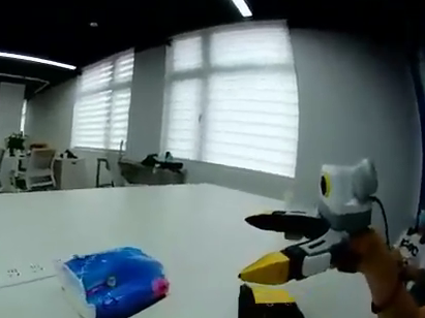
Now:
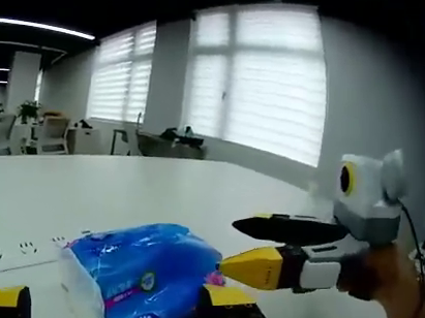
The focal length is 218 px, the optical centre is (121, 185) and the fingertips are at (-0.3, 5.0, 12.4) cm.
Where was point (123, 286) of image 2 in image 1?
[96, 283]
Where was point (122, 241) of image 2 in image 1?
[95, 258]
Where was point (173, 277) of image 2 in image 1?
[127, 278]
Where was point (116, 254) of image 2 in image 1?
[91, 265]
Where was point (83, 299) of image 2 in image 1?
[74, 293]
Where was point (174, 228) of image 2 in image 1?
[128, 250]
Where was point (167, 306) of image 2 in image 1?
[124, 294]
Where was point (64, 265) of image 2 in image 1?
[62, 275]
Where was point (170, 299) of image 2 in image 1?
[126, 291]
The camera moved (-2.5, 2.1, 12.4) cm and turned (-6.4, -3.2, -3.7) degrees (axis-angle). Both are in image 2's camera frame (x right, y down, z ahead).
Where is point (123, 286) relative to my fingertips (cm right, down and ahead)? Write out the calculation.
Match in image 1: (96, 283)
Lens distortion: too large to triangulate
Estimated depth ≈ 13.6 cm
Right of the camera ≈ 0.1 cm
Down from the camera ≈ 6.8 cm
Offset = (right, down, depth) − fingertips = (0.1, 6.8, 13.6) − (-0.3, 5.0, 12.4) = (0.4, 1.8, 1.2) cm
Between the fingers? maybe
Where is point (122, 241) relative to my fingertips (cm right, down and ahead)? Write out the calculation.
Match in image 1: (95, 258)
Lens distortion: too large to triangulate
Estimated depth ≈ 16.7 cm
Right of the camera = (x − centre x) × depth / focal length = (122 − 121) × 16.7 / 218 = 0.1 cm
Down from the camera = (y − centre y) × depth / focal length = (241 − 185) × 16.7 / 218 = 4.3 cm
Offset = (right, down, depth) − fingertips = (0.1, 4.3, 16.7) − (-0.3, 5.0, 12.4) = (0.4, -0.7, 4.3) cm
Between the fingers? no
